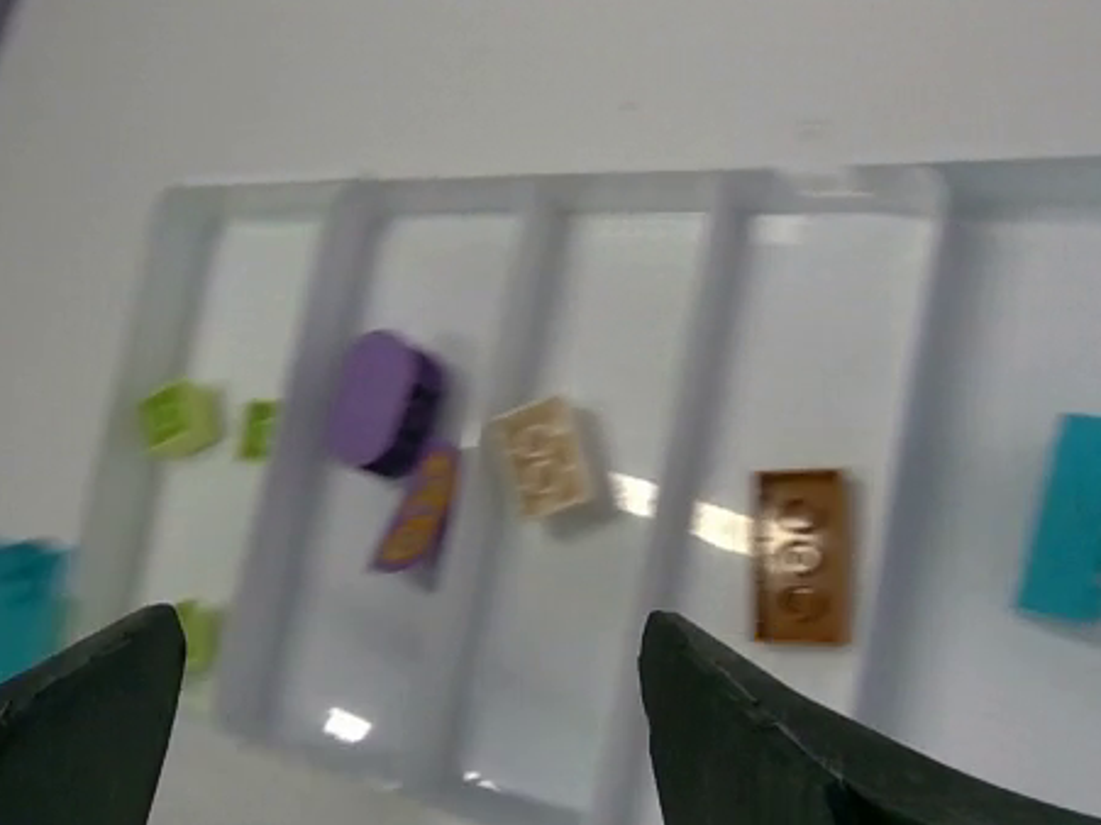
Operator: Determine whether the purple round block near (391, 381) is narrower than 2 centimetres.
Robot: no
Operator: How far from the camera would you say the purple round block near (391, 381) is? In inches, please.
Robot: roughly 16.5 inches
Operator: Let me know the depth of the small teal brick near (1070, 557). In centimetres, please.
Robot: roughly 28.8 centimetres
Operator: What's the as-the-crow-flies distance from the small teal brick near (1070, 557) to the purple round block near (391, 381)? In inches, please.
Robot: roughly 10.2 inches
